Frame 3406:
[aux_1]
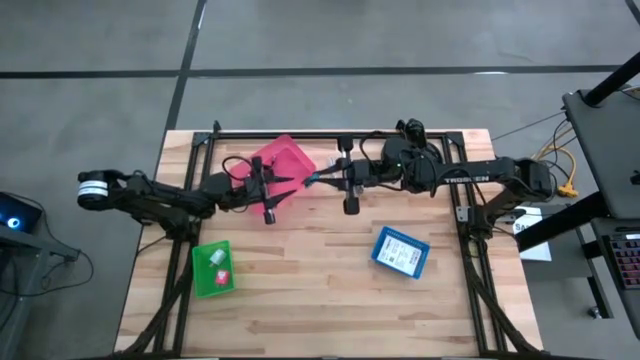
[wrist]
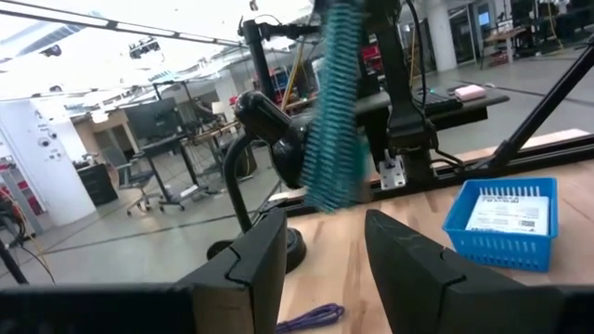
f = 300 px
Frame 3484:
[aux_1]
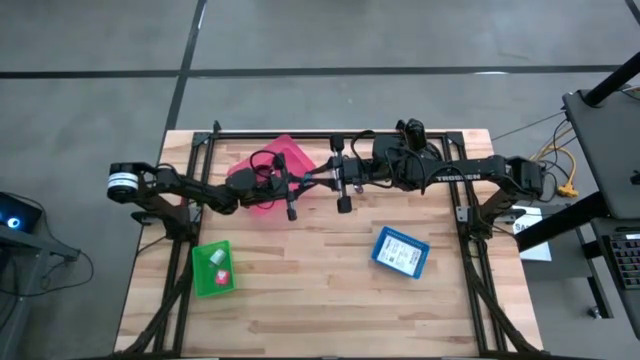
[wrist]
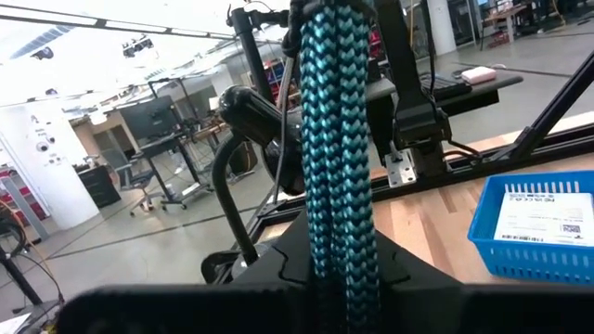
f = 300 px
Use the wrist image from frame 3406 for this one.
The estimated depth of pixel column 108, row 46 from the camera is 4.54 m.
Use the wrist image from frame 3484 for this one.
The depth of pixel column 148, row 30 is 3.75 m.
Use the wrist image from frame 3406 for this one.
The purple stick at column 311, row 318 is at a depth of 0.37 m.
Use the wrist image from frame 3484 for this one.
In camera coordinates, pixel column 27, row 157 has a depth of 4.41 m.
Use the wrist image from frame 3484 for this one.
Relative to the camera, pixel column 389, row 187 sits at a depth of 0.57 m.
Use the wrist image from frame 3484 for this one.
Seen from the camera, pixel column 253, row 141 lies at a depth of 0.39 m.
